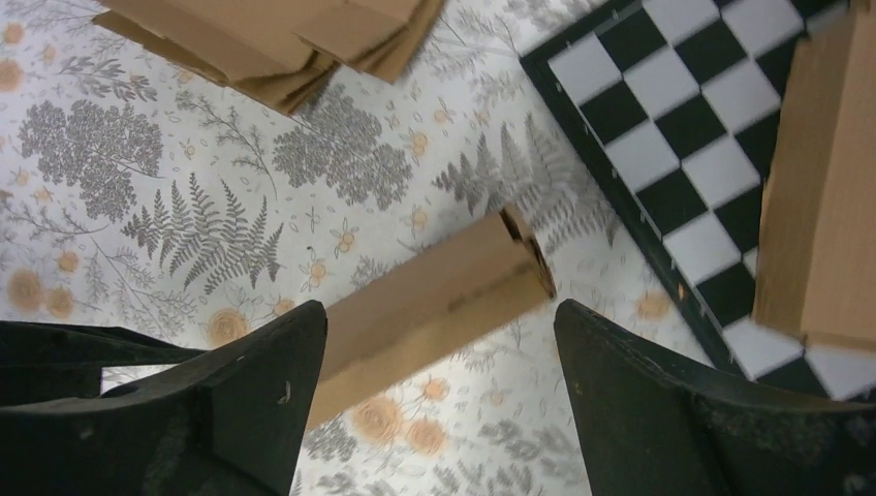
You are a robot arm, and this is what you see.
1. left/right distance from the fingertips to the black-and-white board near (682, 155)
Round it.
Right 16 centimeters.
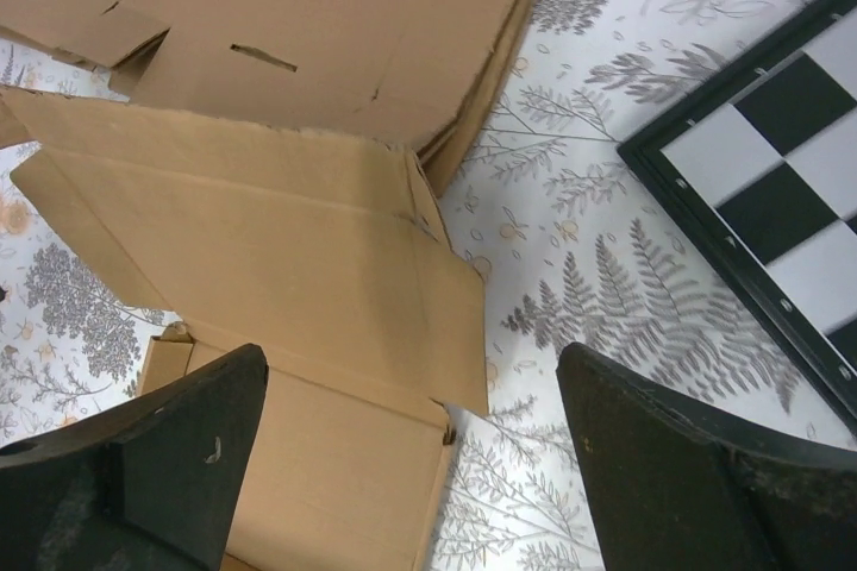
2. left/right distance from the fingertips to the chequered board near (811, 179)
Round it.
Right 18 centimeters.
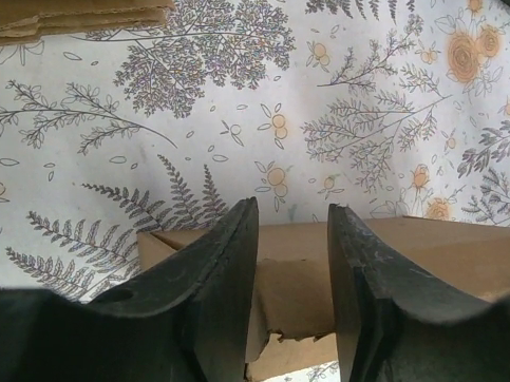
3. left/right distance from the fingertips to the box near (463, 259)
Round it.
Right 8 centimeters.
